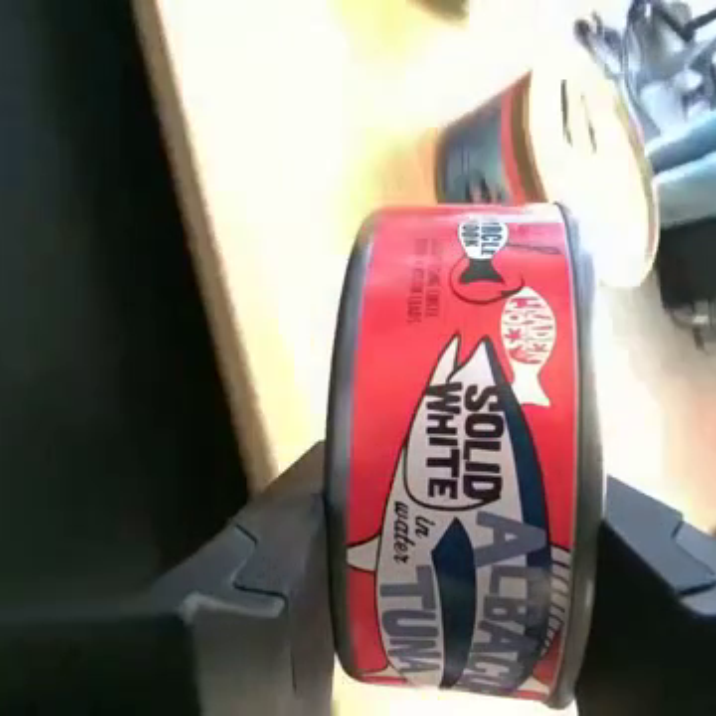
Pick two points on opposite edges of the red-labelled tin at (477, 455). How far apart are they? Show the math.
Real size ≈ 3.3 cm
Edges: (327, 455), (599, 455)
Apparent size = 599 − 327 = 272 px
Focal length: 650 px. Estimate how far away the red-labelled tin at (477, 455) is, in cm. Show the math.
Depth = focal length × real size / apparent size = 650 × 3.3 / 272 = 7.9 cm
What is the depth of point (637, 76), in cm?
266.2
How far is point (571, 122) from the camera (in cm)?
22.1
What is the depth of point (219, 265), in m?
0.17
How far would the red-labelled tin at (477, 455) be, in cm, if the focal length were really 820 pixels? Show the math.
Depth = focal length × real size / apparent size = 820 × 3.3 / 272 = 9.9 cm
